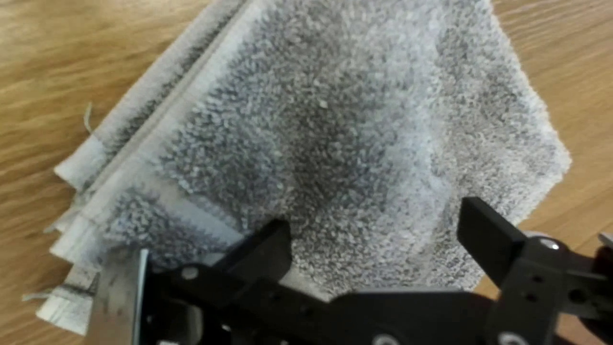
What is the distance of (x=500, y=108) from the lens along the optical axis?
16.6 centimetres

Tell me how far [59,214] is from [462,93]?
6.46 inches

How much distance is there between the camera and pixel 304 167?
141 mm

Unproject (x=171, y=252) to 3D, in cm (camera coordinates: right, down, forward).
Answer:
(-4.9, 2.9, 12.7)

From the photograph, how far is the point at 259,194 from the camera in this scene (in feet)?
0.451

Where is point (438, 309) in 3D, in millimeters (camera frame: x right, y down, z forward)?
(33, 34, 89)

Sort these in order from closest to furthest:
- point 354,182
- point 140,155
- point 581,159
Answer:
point 140,155
point 354,182
point 581,159

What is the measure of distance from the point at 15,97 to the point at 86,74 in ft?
0.065

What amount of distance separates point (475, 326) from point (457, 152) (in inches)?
4.01

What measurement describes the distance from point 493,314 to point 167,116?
107 millimetres

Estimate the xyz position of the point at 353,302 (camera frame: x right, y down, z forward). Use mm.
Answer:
(11, 30, 81)

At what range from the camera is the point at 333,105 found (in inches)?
5.27

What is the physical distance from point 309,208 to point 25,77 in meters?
0.103

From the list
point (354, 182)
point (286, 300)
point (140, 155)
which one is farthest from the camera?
point (354, 182)

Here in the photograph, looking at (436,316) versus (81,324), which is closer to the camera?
(436,316)

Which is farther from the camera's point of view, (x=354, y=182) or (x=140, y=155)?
(x=354, y=182)

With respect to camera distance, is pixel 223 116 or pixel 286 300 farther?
pixel 223 116

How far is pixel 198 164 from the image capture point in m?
0.123

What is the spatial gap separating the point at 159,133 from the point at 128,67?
22 mm

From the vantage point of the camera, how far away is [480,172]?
175 millimetres

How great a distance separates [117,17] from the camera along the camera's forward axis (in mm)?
105

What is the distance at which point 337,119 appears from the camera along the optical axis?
0.136 metres

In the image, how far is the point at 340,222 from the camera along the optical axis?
152mm
